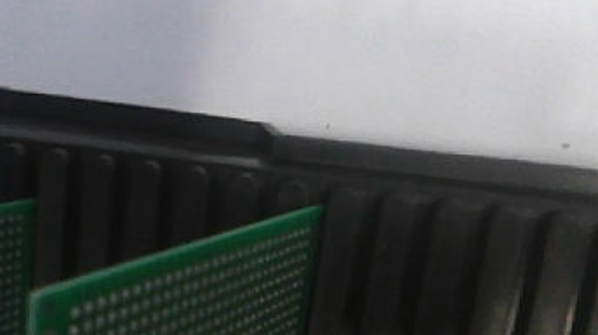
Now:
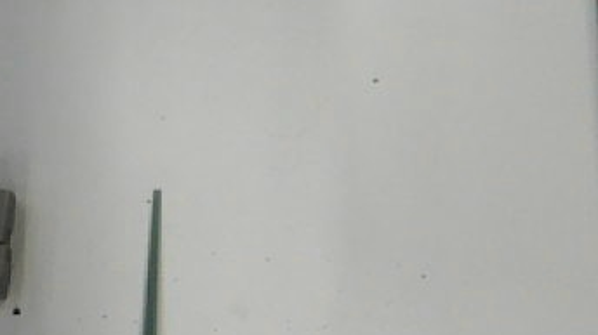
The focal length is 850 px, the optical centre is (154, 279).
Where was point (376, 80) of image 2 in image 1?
out of view
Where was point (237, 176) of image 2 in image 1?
out of view
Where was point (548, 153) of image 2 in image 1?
out of view
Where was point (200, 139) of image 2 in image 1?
out of view
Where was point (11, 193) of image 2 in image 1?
out of view
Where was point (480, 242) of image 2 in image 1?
out of view
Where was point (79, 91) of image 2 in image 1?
out of view
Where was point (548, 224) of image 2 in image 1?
out of view
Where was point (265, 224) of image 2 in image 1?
out of view
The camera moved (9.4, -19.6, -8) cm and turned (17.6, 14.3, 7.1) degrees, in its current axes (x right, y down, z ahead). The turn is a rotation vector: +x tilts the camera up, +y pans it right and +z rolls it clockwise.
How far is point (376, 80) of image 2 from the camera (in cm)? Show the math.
Same point in image 1: out of view, so can't triangulate
Depth ≈ 30.9 cm
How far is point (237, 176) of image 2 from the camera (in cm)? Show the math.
Same point in image 1: out of view, so can't triangulate
Depth ≈ 30.4 cm
